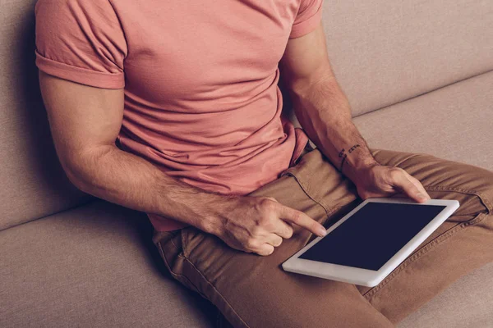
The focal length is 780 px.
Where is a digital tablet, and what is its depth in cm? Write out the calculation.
Location: (371, 239)
Opposite edges: (287, 271), (457, 202)
Span in the image = sqrt((457 - 287)^2 + (271 - 202)^2) = 183 px
Real span ≈ 27.0 cm
Distance = focal length * real span / span in the image = 780 * 27.0 / 183 = 115.1 cm
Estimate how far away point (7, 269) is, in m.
1.40
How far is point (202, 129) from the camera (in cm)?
130.7
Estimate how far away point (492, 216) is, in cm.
124.1
